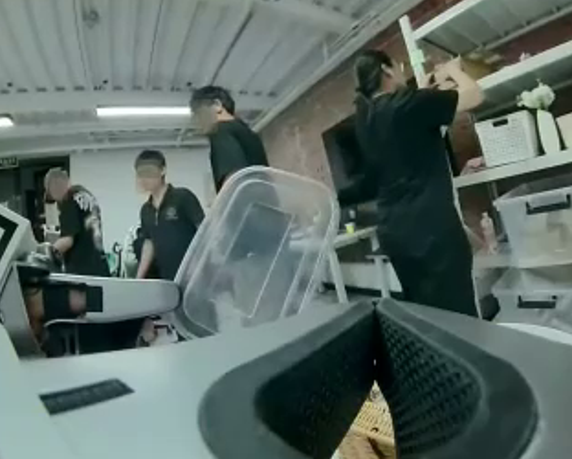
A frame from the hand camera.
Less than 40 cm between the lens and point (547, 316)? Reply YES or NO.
NO
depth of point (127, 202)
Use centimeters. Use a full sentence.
Point (127, 202) is at a depth of 463 cm.
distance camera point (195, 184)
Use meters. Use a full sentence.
Looking through the camera, point (195, 184) is about 5.11 m away.
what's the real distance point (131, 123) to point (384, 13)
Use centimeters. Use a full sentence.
Measured in 3D, the distance from point (131, 123) to point (384, 13) is 380 cm.
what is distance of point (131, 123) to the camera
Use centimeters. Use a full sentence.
Seen from the camera, point (131, 123) lies at a depth of 392 cm.
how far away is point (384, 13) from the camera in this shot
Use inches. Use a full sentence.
The distance from the camera to point (384, 13) is 67 in.
